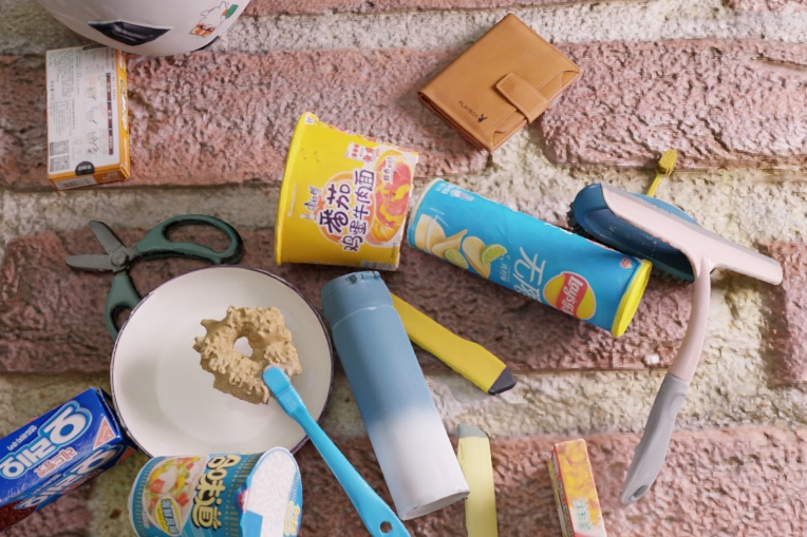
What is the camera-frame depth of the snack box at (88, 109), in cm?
97.0
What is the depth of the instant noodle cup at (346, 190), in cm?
87.1
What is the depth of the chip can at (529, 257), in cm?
86.4
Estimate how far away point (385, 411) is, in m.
0.800
